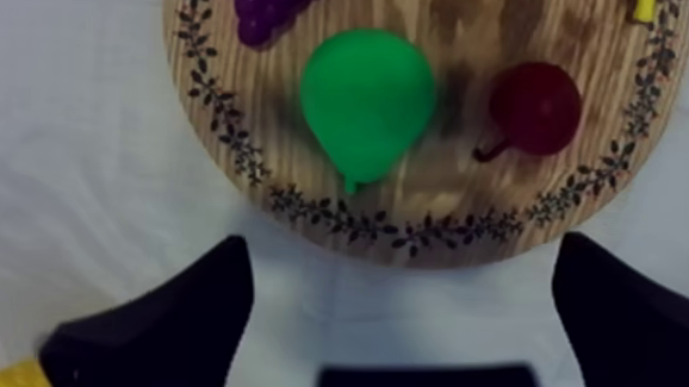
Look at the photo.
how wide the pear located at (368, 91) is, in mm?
around 66 mm

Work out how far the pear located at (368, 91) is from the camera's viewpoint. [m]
around 0.215 m

